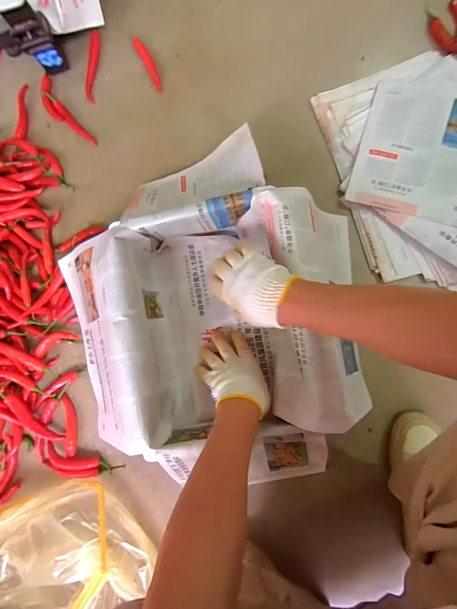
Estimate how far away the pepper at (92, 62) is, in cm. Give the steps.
Edge pixels: (96, 30), (89, 101)
Physical size ≈ 16.4 cm
Size in the image = √((96 - 89)² + (101 - 30)²) = 71 px
Focal length ≈ 290 px
Depth = focal length · physical size / size in the image = 290 · 16.4 / 71 = 67.0 cm
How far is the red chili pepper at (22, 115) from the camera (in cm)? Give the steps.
Edge pixels: (25, 84), (20, 139)
Physical size ≈ 13.0 cm
Size in the image = √((25 - 20)² + (139 - 84)²) = 55 px
Depth = focal length · physical size / size in the image = 290 · 13.0 / 55 = 68.5 cm
